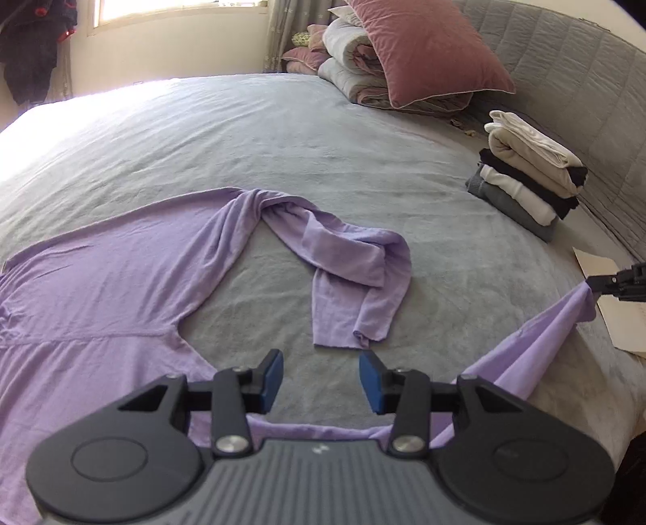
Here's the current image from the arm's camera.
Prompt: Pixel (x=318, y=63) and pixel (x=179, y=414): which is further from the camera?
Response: Pixel (x=318, y=63)

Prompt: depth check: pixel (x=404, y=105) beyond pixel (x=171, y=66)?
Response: No

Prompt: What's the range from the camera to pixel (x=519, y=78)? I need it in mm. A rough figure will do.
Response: 710 millimeters

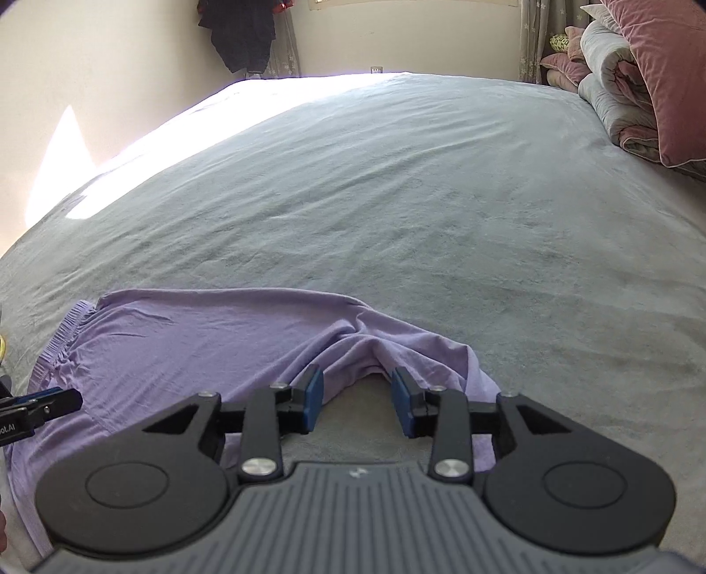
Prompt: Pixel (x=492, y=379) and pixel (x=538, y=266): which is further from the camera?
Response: Pixel (x=538, y=266)

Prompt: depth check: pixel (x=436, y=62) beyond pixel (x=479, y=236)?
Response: Yes

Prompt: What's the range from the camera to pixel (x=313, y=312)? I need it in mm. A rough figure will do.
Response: 281 millimeters

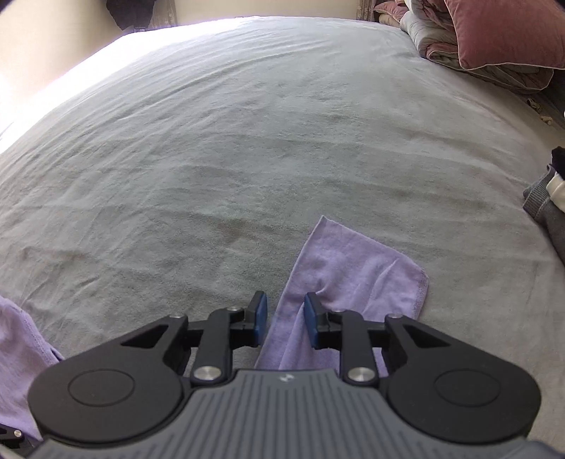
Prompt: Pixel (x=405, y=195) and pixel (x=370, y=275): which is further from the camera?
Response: Pixel (x=405, y=195)

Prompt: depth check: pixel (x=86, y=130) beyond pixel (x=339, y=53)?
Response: No

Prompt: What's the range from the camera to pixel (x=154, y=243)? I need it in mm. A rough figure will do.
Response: 191 millimeters

